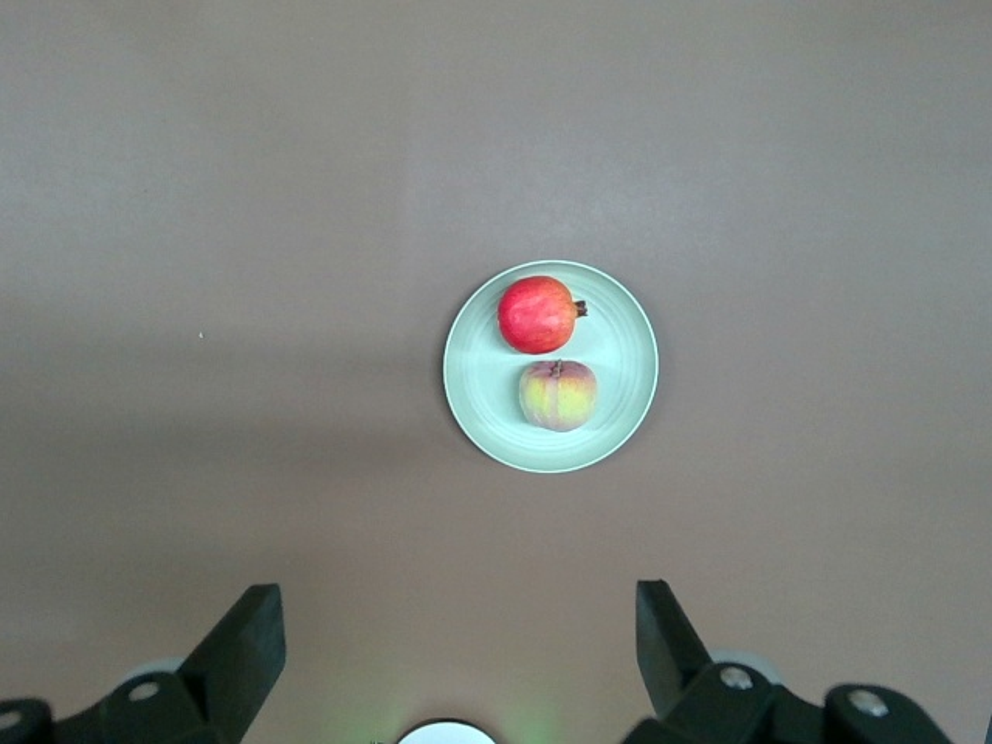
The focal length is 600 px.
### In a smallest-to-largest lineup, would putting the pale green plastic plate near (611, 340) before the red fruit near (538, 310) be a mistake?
yes

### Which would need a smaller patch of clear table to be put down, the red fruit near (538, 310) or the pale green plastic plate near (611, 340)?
the red fruit

